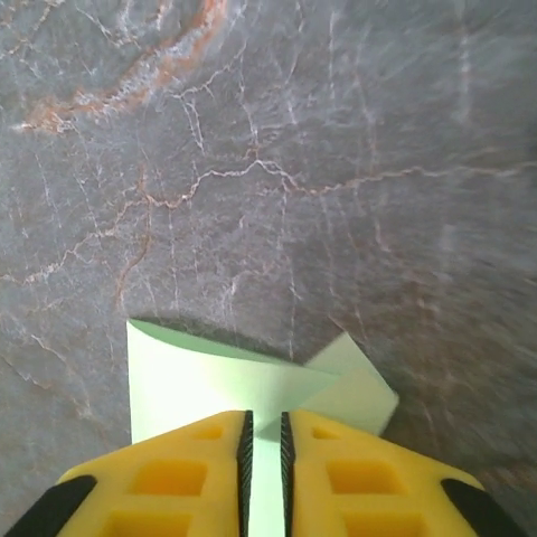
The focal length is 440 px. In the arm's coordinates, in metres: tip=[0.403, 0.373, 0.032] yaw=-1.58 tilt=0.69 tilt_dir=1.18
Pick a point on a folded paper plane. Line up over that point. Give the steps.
Folded paper plane: pixel (186, 382)
Going straight down, the gripper lands at: (286, 416)
Gap right in the picture ≈ -0.031 m
Gap up in the picture ≈ -0.001 m
Picture right, in the arm's axes = (cos(yaw), sin(yaw)) = (cos(-1.58), sin(-1.58)) = (-0.009, -1.000)
Picture up, in the arm's axes = (-sin(yaw), cos(yaw)) = (1.000, -0.009)
Move = gap right × picture right + gap up × picture up = -0.031 × (-0.009, -1.000) + (-0.001) × (1.000, -0.009) = (-0.001, 0.031) m
Goal = tip + move = (0.403, 0.373) + (-0.001, 0.031) = (0.402, 0.404) m
Distance to move = √((-0.001)² + 0.031²) = 0.031 m
Lined up already (within 0.02 m)? 0.031 ≥ 0.02, so no
